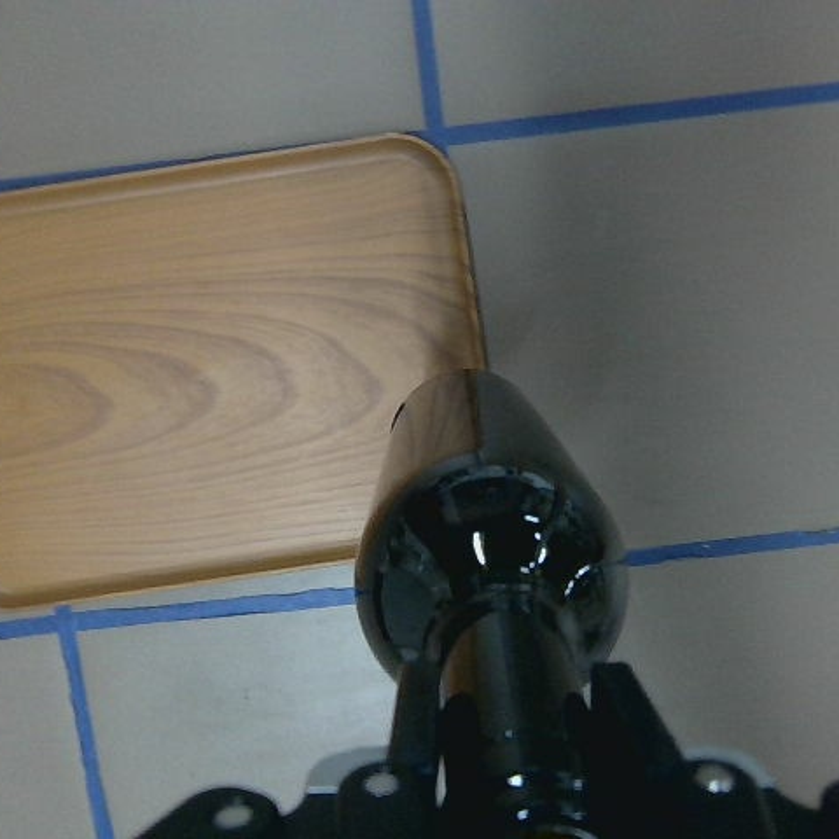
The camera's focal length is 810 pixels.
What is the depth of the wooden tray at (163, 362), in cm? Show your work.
Actual size ≈ 22.2 cm
Edges: (164, 170), (225, 574)
Size in the image = √((225 - 164)² + (574 - 170)²) = 409 px
Depth = focal length × actual size / size in the image = 810 × 22.2 / 409 = 44.0 cm
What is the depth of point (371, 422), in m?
0.444
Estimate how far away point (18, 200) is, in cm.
42.9
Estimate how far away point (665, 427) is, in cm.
45.0
